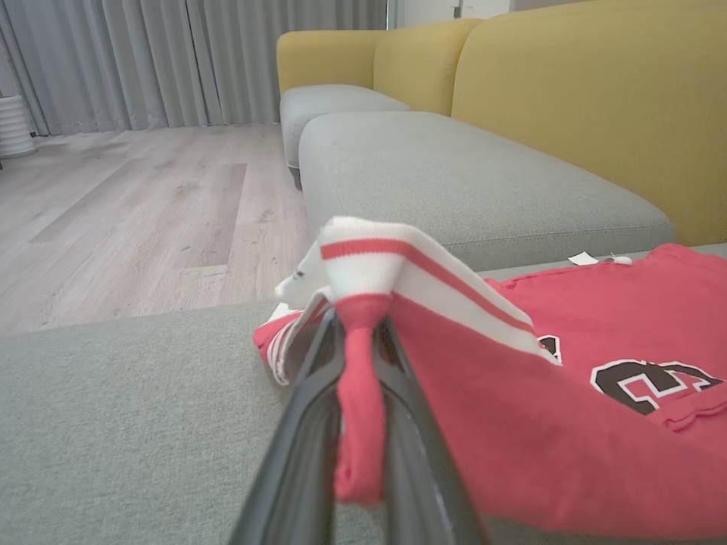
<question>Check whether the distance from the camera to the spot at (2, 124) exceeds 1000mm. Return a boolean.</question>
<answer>True</answer>
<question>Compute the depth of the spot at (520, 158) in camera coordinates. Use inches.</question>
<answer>Looks like 30.7in.</answer>
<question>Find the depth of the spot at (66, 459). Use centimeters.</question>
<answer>Somewhere near 18.7cm.</answer>
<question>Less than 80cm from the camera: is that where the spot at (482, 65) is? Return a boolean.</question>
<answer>False</answer>
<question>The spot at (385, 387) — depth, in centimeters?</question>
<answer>Its depth is about 7.5cm.</answer>
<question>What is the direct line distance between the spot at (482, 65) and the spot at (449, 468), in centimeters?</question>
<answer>About 145.0cm.</answer>
